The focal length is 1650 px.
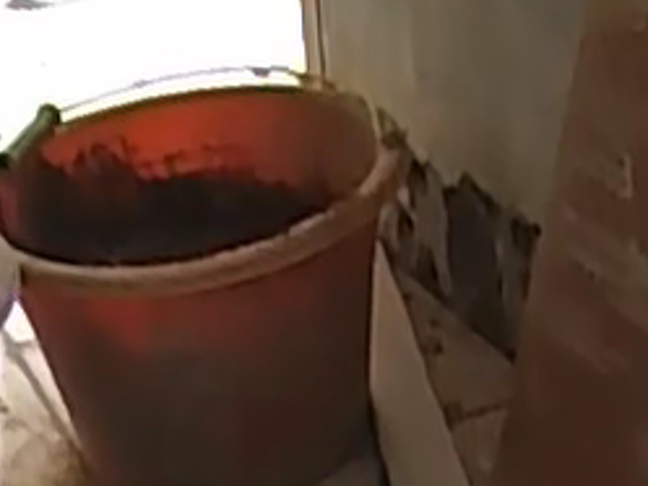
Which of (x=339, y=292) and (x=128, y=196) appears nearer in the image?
(x=339, y=292)

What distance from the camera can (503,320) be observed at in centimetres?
119.8

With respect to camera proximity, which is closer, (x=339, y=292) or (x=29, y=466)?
(x=339, y=292)

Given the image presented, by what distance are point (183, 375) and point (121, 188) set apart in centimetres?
24.6

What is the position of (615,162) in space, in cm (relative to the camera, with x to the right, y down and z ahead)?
(15.7, -4.3, 90.3)

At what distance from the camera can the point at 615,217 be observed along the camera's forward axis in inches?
34.70

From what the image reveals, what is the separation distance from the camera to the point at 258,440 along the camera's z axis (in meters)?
1.023

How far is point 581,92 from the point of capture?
0.925 m

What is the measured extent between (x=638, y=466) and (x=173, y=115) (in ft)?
1.569

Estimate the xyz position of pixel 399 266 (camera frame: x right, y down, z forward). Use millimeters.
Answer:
(60, 19, 1328)

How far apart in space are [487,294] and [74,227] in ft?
1.020

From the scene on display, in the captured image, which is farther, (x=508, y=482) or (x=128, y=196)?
(x=128, y=196)

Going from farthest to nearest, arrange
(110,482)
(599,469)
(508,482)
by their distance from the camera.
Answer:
(110,482)
(508,482)
(599,469)

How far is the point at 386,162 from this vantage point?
3.398ft

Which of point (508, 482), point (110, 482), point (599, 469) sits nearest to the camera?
point (599, 469)

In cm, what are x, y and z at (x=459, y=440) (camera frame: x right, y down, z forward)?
(9.2, 13.5, 113.2)

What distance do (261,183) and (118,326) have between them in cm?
26.7

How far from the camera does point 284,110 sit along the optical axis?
1130mm

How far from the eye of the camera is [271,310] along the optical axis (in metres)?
0.949

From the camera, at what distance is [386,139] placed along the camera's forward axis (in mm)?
1065

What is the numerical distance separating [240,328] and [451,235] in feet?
1.043

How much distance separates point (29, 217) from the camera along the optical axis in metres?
1.225
